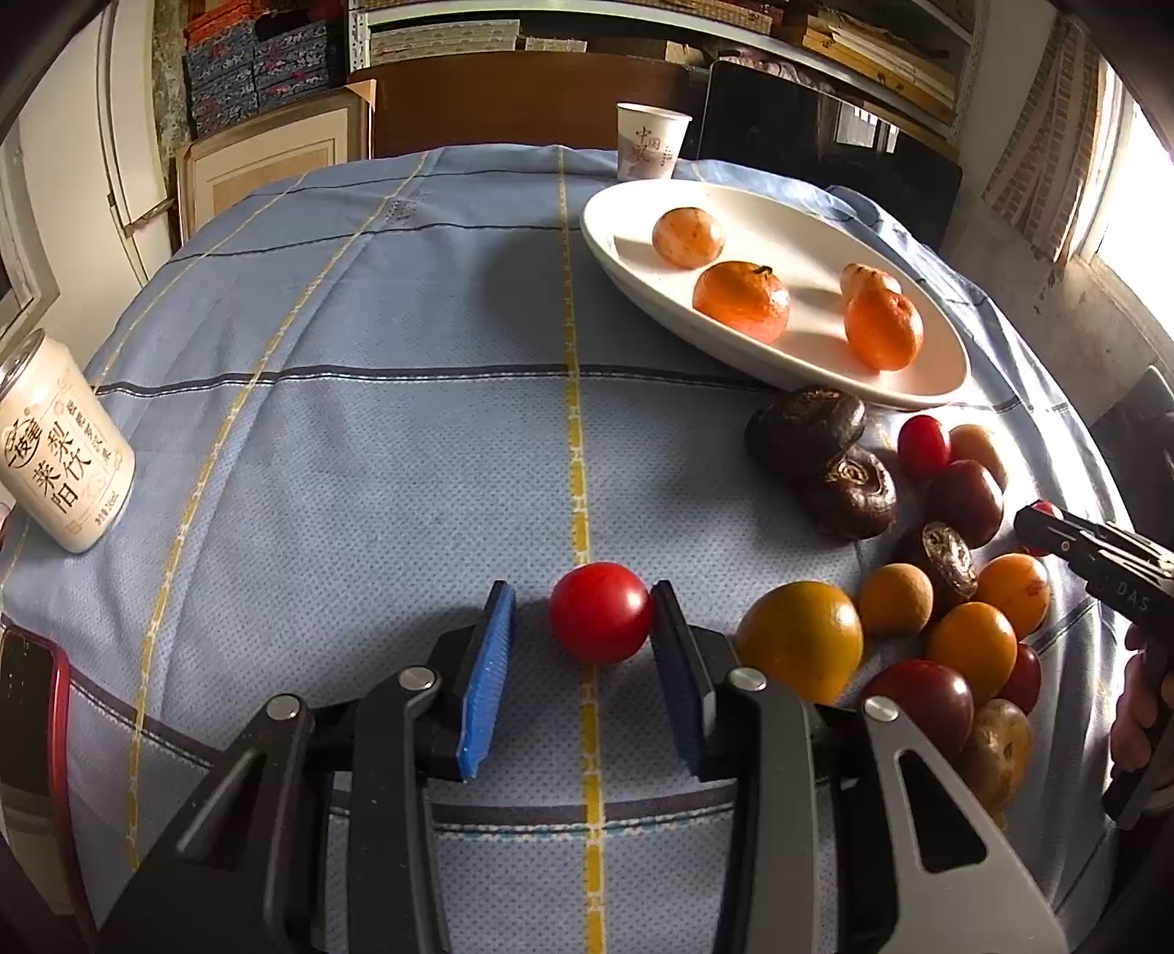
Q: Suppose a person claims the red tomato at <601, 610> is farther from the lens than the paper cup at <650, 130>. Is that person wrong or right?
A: wrong
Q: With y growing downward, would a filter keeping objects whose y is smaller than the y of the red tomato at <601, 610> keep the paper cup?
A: yes
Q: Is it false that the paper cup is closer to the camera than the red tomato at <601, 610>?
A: yes
